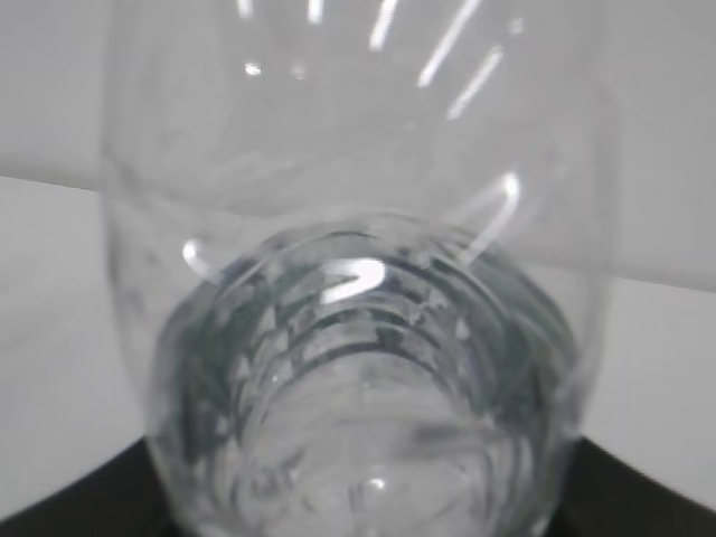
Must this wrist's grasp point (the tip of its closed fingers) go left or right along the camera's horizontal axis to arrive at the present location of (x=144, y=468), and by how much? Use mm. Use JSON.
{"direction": "left", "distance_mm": 27}

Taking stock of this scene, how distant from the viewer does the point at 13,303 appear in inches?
16.50

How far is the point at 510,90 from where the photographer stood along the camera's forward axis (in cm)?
36.9

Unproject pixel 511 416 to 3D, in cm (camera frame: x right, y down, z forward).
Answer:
(2.4, 2.6, 8.6)

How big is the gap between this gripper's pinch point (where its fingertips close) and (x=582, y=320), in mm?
313

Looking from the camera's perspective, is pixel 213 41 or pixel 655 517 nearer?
pixel 655 517

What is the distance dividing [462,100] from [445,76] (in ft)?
0.07

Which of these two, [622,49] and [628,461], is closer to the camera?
[628,461]

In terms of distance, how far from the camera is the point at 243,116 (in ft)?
1.29

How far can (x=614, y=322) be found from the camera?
0.40 meters

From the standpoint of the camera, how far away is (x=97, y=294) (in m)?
0.43

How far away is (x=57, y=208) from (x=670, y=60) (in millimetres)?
555

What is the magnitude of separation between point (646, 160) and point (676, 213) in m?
0.05

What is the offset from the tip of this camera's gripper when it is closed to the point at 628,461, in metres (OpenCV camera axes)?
(0.143, 0.088, 0.173)

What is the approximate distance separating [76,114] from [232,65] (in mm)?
266

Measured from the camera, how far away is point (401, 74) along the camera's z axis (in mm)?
365

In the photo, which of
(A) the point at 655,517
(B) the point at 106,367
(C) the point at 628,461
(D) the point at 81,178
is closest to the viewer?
(A) the point at 655,517

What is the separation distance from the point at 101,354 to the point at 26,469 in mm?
92

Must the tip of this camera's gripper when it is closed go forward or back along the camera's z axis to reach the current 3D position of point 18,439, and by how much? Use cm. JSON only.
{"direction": "forward", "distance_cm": 18.7}

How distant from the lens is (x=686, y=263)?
0.44m

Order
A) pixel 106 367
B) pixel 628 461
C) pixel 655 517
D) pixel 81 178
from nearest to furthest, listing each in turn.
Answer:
pixel 655 517 < pixel 628 461 < pixel 106 367 < pixel 81 178

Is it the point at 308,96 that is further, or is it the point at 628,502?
the point at 308,96

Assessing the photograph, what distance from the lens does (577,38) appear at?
354mm

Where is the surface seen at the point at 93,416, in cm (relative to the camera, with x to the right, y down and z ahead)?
(-15.5, 9.8, 32.2)

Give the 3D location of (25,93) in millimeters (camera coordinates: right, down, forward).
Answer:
(-341, -158, 564)

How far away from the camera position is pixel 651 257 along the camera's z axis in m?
0.44

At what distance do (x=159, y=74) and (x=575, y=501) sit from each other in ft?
1.30
